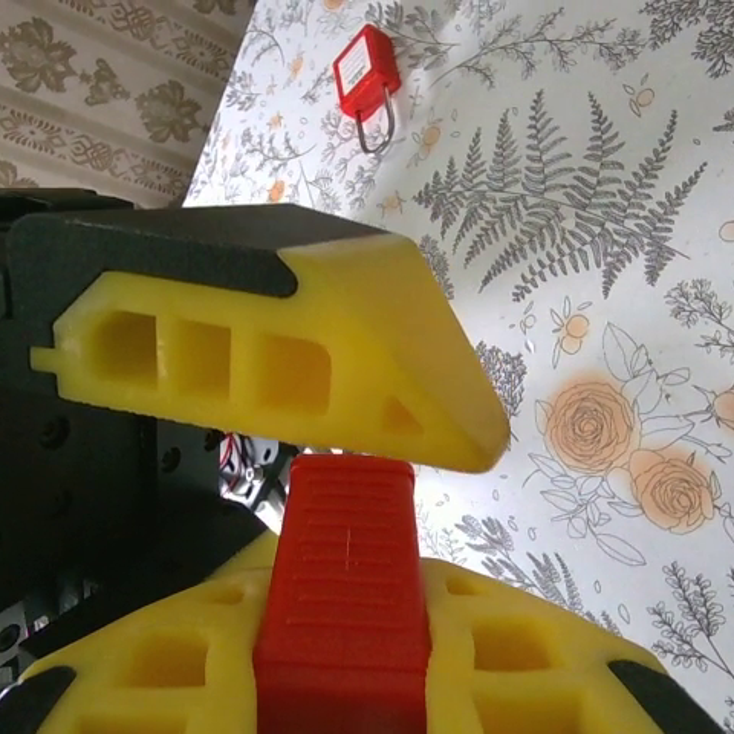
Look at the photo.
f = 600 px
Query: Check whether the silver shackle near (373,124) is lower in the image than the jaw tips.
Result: no
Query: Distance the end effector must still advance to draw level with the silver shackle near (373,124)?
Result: approximately 35.4 centimetres
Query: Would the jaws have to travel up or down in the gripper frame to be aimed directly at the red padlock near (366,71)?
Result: up
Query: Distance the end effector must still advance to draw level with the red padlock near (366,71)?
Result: approximately 34.9 centimetres
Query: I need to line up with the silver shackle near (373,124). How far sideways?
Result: right: 2.9 centimetres
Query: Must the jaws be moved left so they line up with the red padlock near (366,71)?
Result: no
